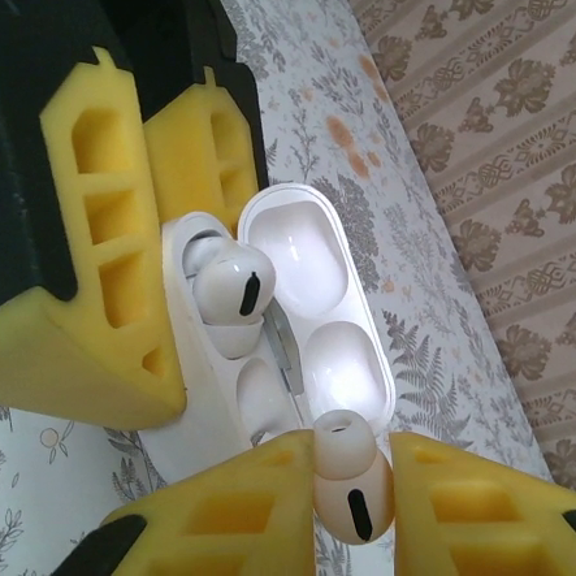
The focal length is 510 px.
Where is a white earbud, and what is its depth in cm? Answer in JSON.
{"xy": [355, 477], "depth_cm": 8.5}
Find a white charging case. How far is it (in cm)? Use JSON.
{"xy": [239, 399], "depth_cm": 9.8}
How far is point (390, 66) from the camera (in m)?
0.698
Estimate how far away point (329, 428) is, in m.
0.089
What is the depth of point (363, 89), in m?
0.645
